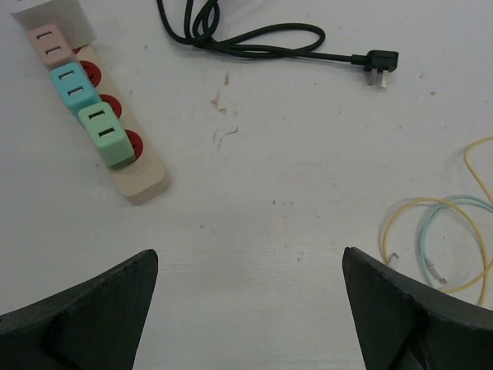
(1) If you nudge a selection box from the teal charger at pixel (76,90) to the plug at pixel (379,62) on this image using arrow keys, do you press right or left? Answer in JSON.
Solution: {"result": "right"}
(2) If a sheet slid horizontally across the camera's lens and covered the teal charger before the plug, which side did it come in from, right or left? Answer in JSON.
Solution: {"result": "left"}
